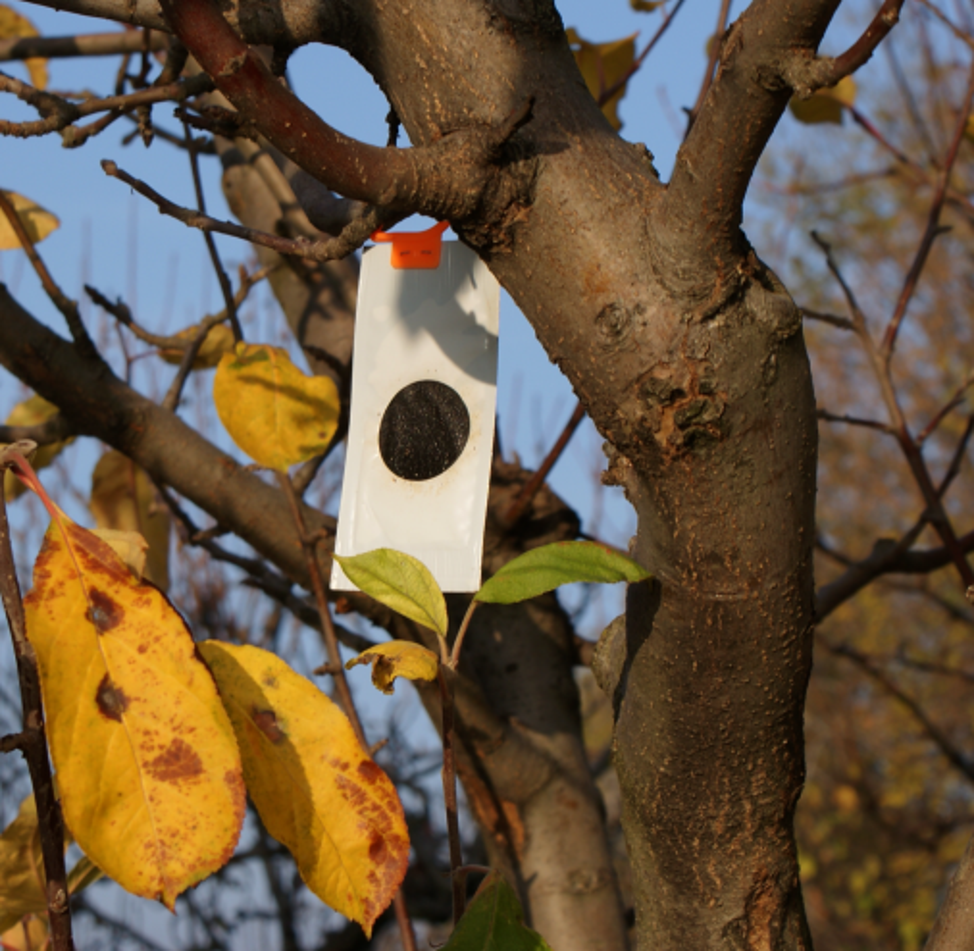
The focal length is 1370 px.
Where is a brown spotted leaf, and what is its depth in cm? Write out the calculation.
Pixel: (129, 720)
Endpoints: (49, 501), (183, 890)
Size in pixels = sqrt((183 - 49)^2 + (890 - 501)^2) = 411 px
Real size: about 9.2 cm
Depth = focal length * real size / size in pixels = 1370 * 9.2 / 411 = 30.7 cm
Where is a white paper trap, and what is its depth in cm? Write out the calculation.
Pixel: (420, 412)
Endpoints: (416, 235), (443, 590)
Size in pixels = sqrt((443 - 416)^2 + (590 - 235)^2) = 356 px
Real size: about 10.7 cm
Depth = focal length * real size / size in pixels = 1370 * 10.7 / 356 = 41.2 cm
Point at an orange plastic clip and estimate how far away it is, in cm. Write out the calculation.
Pixel: (414, 247)
Endpoints: (372, 239), (441, 247)
Size in pixels = sqrt((441 - 372)^2 + (247 - 239)^2) = 69 px
Real size: about 2.1 cm
Depth = focal length * real size / size in pixels = 1370 * 2.1 / 69 = 41.7 cm
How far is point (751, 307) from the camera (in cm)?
31.2
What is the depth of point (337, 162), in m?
0.309
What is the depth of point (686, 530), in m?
0.321
